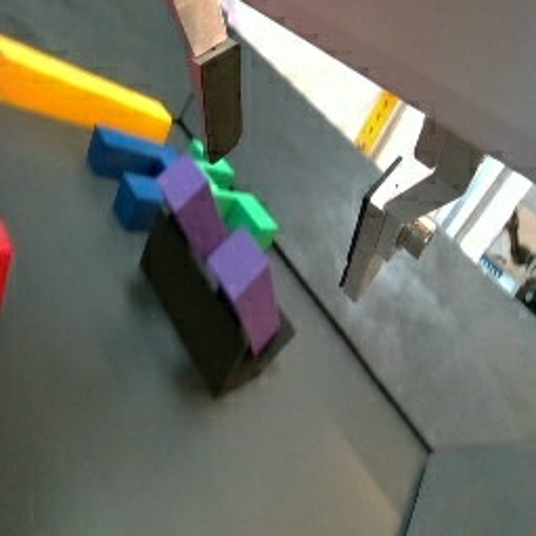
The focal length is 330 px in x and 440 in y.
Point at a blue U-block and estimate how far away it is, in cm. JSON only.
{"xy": [139, 202], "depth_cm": 30.4}
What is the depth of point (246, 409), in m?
0.258
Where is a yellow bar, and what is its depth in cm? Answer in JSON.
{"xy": [32, 80], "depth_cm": 33.4}
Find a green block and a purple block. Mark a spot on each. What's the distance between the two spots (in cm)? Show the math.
Green block: pixel (246, 210), depth ~ 43.7 cm
Purple block: pixel (243, 271), depth ~ 21.1 cm
Difference across the image ~ 6.1 cm
Depth difference = 43.7 - 21.1 = 22.6 cm
Straight-line distance = sqrt(difference across the image**2 + depth difference**2) = sqrt(6.1**2 + 22.6**2) = 23.4 cm
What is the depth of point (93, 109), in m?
0.387
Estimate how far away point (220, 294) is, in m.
0.243
